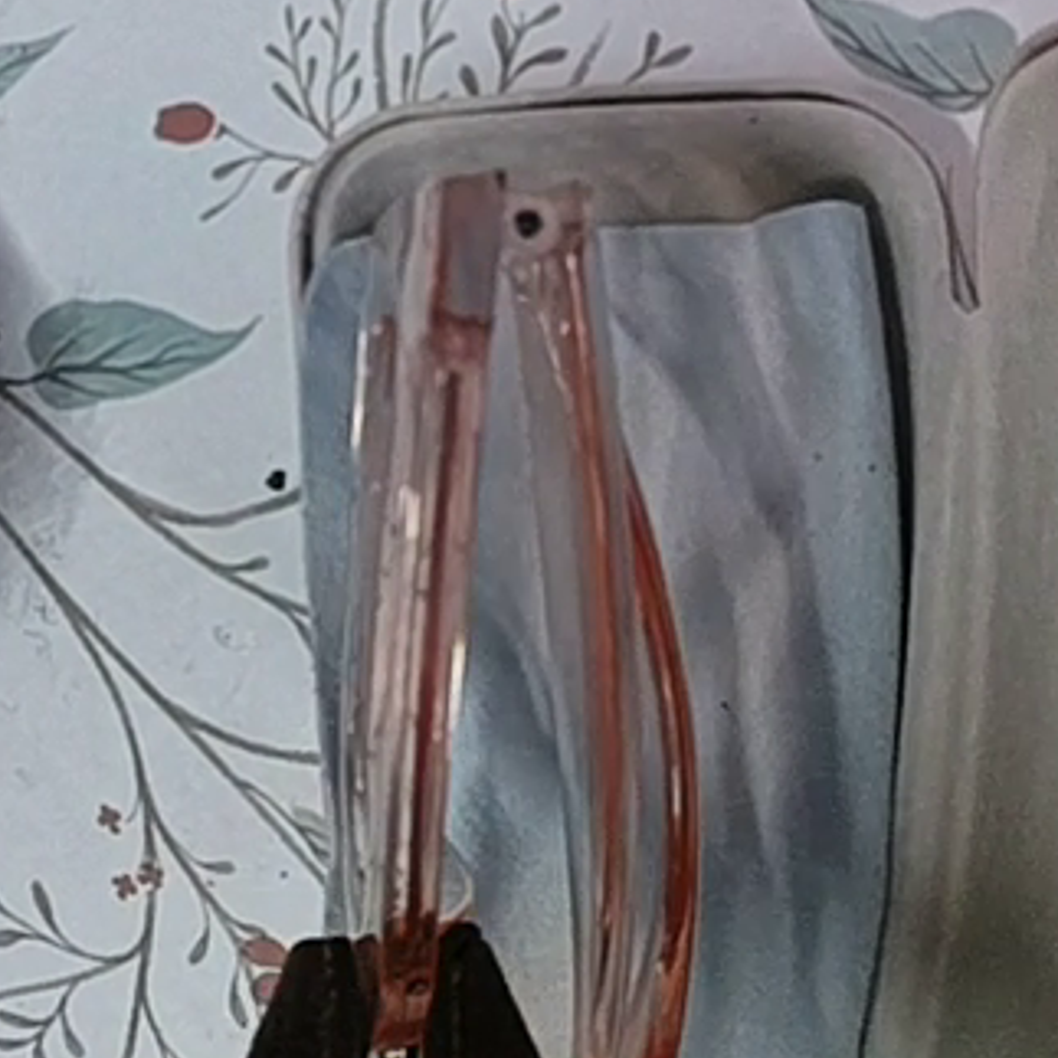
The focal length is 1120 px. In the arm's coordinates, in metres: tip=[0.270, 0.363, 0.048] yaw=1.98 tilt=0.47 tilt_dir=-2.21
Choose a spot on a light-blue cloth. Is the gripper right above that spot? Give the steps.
Light-blue cloth: pixel (748, 329)
Spot straight below the gripper: (394, 983)
Error right in the image ≈ 0.032 m
Error up in the image ≈ 0.059 m
Image right, in the arm's axes = (cos(yaw), sin(yaw)) = (cos(1.98), sin(1.98)) = (-0.398, 0.917)
Image up, in the arm's axes = (-sin(yaw), cos(yaw)) = (-0.917, -0.398)
Move = error right × image right + error up × image up = 0.032 × (-0.398, 0.917) + 0.059 × (-0.917, -0.398) = (-0.067, 0.006) m
New position = tip + move = (0.270, 0.363) + (-0.067, 0.006) = (0.203, 0.369) m
Length of the move = √((-0.067)² + 0.006²) = 0.067 m
Lined up (within 0.02 m)? 0.067 ≥ 0.02, so no
